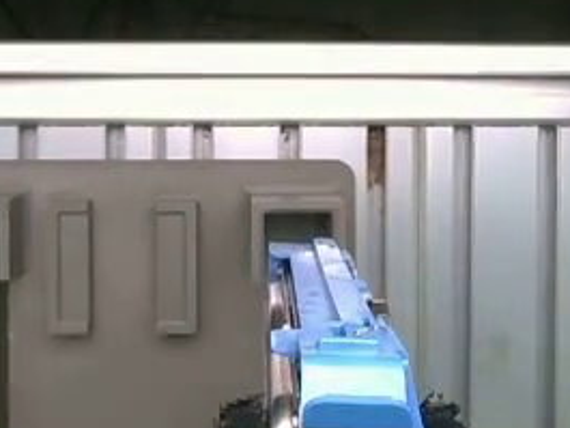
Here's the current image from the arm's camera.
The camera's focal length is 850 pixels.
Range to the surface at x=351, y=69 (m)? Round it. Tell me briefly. Its depth is about 0.39 metres.
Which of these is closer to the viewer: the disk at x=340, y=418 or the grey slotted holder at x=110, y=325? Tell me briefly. The disk is closer to the camera.
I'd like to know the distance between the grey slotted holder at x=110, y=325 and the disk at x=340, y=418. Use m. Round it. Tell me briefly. 0.26 metres or so.
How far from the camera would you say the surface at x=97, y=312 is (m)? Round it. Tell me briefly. It's 0.39 metres away.
